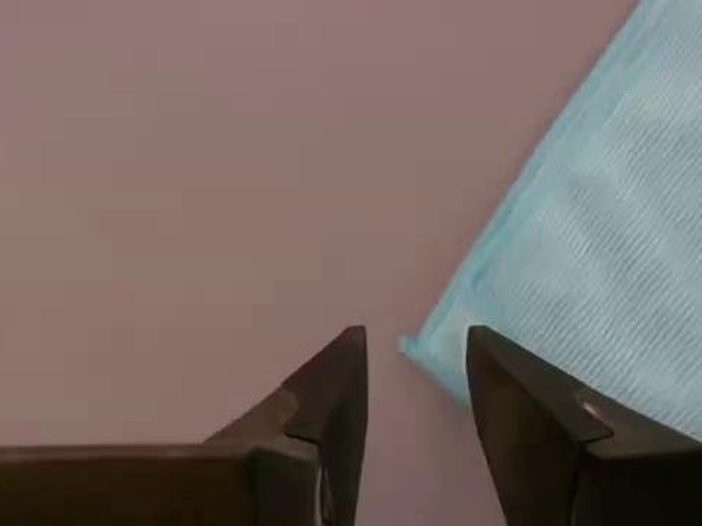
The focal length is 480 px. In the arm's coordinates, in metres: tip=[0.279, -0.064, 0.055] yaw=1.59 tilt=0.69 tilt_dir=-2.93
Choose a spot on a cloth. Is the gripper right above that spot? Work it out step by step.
Cloth: pixel (650, 268)
Where the gripper would land: (427, 373)
Gap right in the picture ~ 0.073 m
Gap up in the picture ~ 0.031 m
Picture right, in the arm's axes = (cos(yaw), sin(yaw)) = (cos(1.59), sin(1.59)) = (-0.019, 1.000)
Picture up, in the arm's axes = (-sin(yaw), cos(yaw)) = (-1.000, -0.019)
Move = gap right * picture right + gap up * picture up = 0.073 * (-0.019, 1.000) + 0.031 * (-1.000, -0.019) = (-0.032, 0.072) m
New position = tip + move = (0.279, -0.064) + (-0.032, 0.072) = (0.247, 0.008) m
Length of the move = sqrt((-0.032)**2 + 0.072**2) = 0.079 m
Lined up (within 0.02 m)? 0.079 >= 0.02, so no
